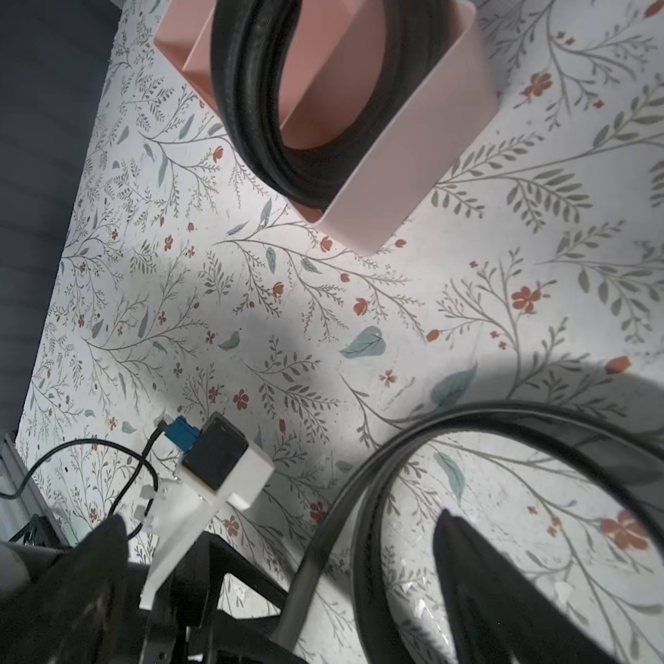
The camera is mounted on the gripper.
How far apart are the fingertips and the black strap located at (254, 26)? No need to be exact.
7 inches from the fingertips.
